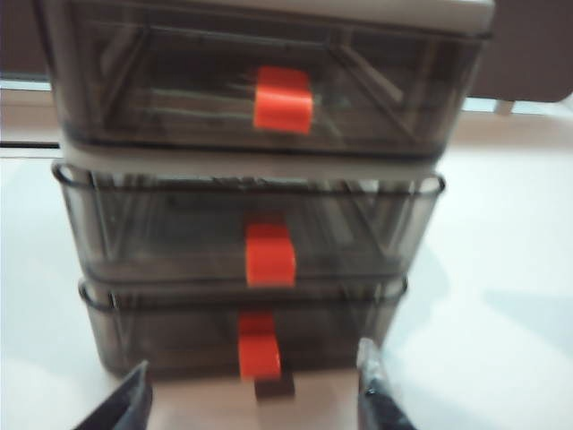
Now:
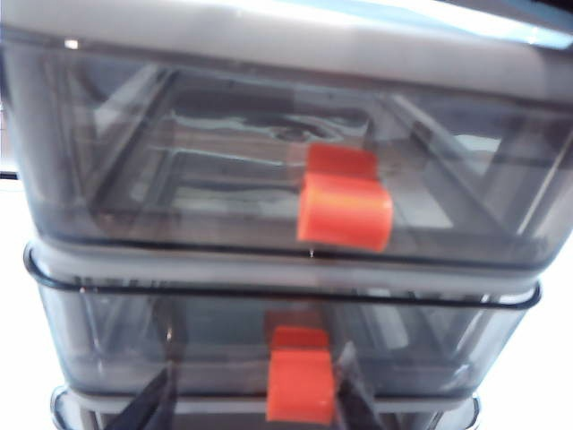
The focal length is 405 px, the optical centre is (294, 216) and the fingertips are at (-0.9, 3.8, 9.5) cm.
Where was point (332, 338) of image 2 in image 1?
[293, 234]
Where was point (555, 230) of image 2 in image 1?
[444, 127]
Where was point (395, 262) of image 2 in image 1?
[329, 156]
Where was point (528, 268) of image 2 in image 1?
[428, 157]
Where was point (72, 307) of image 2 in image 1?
[88, 207]
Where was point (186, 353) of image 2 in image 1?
[184, 247]
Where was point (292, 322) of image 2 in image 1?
[262, 222]
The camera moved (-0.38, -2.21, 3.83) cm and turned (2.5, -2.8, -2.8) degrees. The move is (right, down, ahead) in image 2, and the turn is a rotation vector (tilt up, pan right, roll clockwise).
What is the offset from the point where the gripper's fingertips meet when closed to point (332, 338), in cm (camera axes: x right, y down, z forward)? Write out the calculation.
Same point in image 1: (293, 234)
Lens distortion: small
With the camera's turn undone = (293, 234) rotated by (-2.5, 2.8, 2.8) degrees = (312, 252)
Parallax in y = 252 - 338 = -86 px
Pixels from centre = 252 - 216 = 36 px
Depth = (focal length * move down - pixels from centre * move ahead) / parallax = (405 * (-2.21) - 36 * 3.83) / (-86) = (-895.05 - 137.88) / (-86) = -1032.93 / (-86) = 12.0 cm
Right of the camera = (x - centre x) * depth / focal length = (332 - 294) * 12.0 / 405 = 1.1 cm
Down from the camera = (y - centre y) * depth / focal length = (338 - 216) * 12.0 / 405 = 3.6 cm
From the fingertips = (right, down, depth) - fingertips = (1.1, 3.6, 12.0) - (-0.9, 3.8, 9.5) = (2.0, -0.2, 2.5) cm
If I closed now, would that point be between the fingertips? no
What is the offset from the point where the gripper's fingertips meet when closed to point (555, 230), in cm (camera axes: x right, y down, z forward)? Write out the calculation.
Same point in image 1: (444, 127)
Lens distortion: small
With the camera's turn undone = (444, 127) rotated by (-2.5, 2.8, 2.8) degrees = (469, 152)
Parallax in x = 469 - 555 = -86 px
Pixels from centre = 469 - 294 = 175 px
Depth = (focal length * move right - pixels from centre * move ahead) / parallax = (405 * (-0.38) - 175 * 3.83) / (-86) = (-153.9 - 670.25) / (-86) = -824.15 / (-86) = 9.6 cm
Right of the camera = (x - centre x) * depth / focal length = (555 - 294) * 9.6 / 405 = 6.2 cm
Down from the camera = (y - centre y) * depth / focal length = (230 - 216) * 9.6 / 405 = 0.3 cm
From the fingertips = (right, down, depth) - fingertips = (6.2, 0.3, 9.6) - (-0.9, 3.8, 9.5) = (7.1, -3.5, 0.1) cm
If I closed now, would that point be between the fingertips? no
